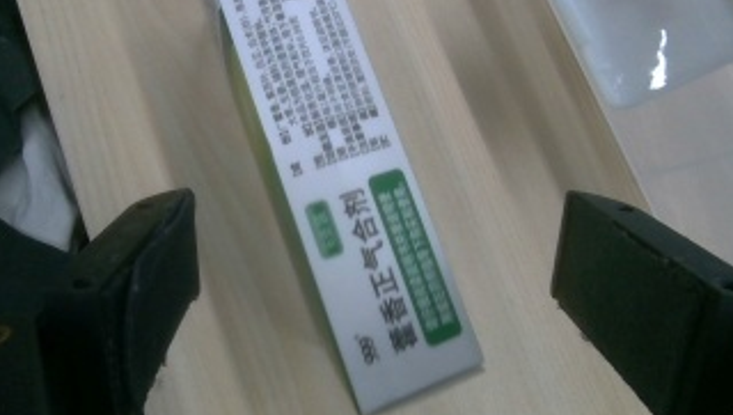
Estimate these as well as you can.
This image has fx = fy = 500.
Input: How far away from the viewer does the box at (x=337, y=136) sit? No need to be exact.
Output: about 102 mm
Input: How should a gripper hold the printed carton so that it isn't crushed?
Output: Gently, by its long sides
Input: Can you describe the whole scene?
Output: A long white and green box printed with Chinese text lies on a light wood-grain surface between two black gripper fingers. A shiny, translucent whitish plastic item is partly visible at the top right, and dark and greyish material shows at the left edge.
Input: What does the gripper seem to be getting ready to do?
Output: Pick up the medicine box
